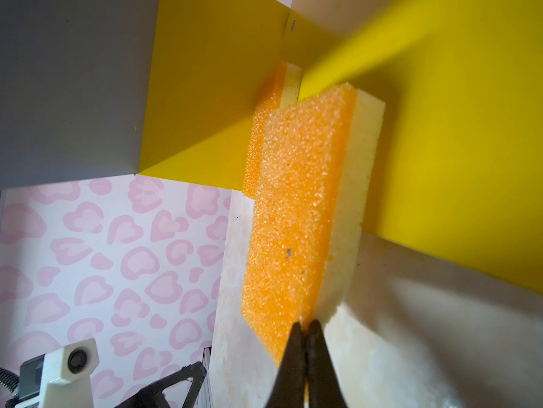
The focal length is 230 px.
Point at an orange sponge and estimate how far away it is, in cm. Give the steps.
Pixel: (322, 133)
Edges: (280, 361), (330, 89)
Apparent size = sqrt((330 - 280)**2 + (361 - 89)**2) = 277 px
True size ~ 10.5 cm
Distance = focal length * true size / apparent size = 230 * 10.5 / 277 = 8.7 cm
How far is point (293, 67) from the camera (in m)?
0.193
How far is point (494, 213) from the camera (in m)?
0.065
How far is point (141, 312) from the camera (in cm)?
52.0
